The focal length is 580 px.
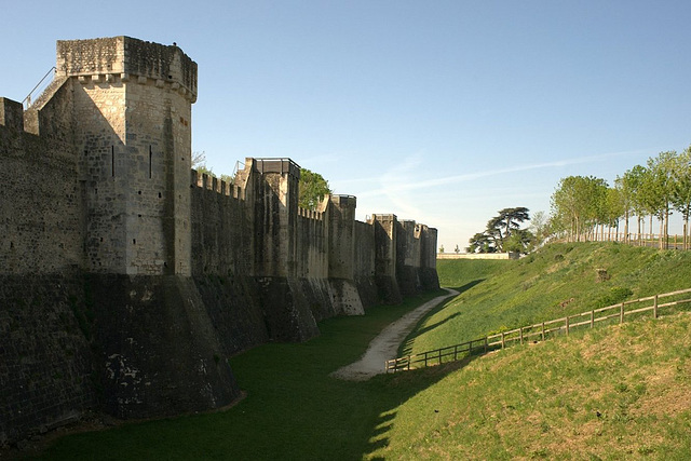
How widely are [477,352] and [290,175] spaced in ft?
64.6

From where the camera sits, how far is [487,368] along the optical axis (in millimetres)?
23609

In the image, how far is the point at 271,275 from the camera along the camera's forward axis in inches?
1599

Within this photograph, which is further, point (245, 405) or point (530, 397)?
point (245, 405)

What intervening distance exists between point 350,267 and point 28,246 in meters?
45.1

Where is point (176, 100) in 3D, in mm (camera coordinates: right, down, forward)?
(-6771, -5192, 23281)

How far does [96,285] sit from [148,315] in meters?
2.20

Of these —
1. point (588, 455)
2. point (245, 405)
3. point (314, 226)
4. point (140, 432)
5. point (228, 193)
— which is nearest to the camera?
point (588, 455)

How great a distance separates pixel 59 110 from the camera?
68.7 feet

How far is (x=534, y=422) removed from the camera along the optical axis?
17.6 meters

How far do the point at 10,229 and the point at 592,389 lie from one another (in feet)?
62.2

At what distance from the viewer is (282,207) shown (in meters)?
41.3

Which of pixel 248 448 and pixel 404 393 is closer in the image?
pixel 248 448

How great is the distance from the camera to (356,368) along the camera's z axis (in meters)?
33.1

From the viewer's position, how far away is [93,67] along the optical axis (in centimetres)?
2145

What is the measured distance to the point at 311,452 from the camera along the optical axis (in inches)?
756

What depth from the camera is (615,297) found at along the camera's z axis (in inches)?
1163

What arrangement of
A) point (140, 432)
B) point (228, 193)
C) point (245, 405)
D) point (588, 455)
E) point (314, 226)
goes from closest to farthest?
point (588, 455) < point (140, 432) < point (245, 405) < point (228, 193) < point (314, 226)

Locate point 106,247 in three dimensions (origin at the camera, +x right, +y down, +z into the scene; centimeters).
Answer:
(-874, 63, 2123)

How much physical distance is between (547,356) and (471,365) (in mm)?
4464

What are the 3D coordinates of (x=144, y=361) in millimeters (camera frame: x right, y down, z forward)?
(-7013, 4550, 20234)

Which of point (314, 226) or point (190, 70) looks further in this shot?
point (314, 226)

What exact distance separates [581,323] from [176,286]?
16081mm
